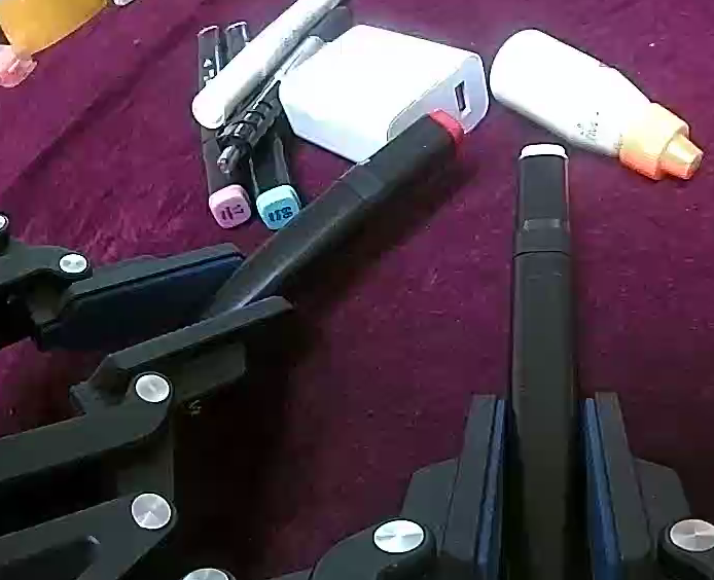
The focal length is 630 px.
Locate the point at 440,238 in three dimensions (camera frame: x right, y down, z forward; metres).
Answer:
(0.024, -0.015, 0.183)

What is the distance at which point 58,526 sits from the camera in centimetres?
9.2

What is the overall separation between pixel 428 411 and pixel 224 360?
0.164 ft

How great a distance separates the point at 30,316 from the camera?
0.432 feet

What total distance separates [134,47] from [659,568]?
0.38m

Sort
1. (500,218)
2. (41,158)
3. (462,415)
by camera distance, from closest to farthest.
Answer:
(462,415) < (500,218) < (41,158)

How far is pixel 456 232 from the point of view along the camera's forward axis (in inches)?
7.17

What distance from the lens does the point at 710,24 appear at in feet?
0.70

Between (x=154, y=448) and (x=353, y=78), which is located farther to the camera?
(x=353, y=78)

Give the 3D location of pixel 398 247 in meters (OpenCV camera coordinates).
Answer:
(0.012, -0.012, 0.186)

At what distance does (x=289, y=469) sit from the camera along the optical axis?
153mm

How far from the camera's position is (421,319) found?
16.8 cm

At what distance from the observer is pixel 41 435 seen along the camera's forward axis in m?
0.10

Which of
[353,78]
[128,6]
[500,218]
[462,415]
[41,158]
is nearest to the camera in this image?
[462,415]

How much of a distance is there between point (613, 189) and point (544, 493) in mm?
105

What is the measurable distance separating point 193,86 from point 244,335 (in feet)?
0.61

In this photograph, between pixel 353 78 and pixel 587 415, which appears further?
pixel 353 78

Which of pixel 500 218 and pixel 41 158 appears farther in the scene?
pixel 41 158

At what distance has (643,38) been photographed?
218 mm

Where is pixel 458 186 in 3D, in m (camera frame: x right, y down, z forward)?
(0.031, -0.032, 0.193)

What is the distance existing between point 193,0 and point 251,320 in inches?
12.17

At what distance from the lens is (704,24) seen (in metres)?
0.21

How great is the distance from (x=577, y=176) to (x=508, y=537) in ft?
0.39
